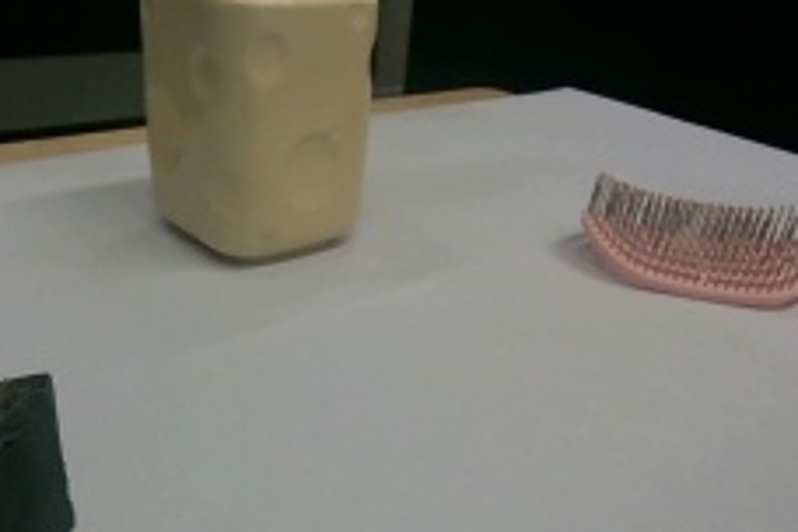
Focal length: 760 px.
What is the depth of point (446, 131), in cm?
57.1
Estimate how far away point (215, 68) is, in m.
0.30
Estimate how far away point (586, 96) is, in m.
0.71
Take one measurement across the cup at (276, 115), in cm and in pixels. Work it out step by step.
Physical size ≈ 9.7 cm
Endpoints: (148, 115), (369, 115)
Apparent size = 369 − 148 = 221 px
